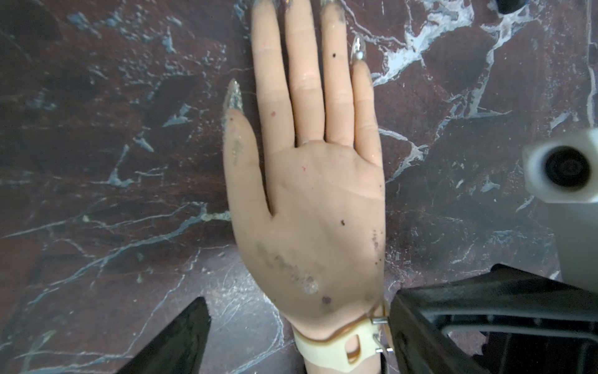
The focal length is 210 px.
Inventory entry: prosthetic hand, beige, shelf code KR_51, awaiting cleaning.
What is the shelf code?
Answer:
The shelf code is KR_51.
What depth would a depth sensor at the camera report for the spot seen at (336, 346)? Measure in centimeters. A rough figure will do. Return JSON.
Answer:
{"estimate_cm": 11}
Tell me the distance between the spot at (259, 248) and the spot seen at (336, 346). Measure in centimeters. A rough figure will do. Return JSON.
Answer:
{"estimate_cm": 7}
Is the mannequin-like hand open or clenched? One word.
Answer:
Open
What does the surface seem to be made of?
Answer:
It seems to be made of dark, veined marble or similar stone.
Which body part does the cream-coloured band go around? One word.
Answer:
Wrist
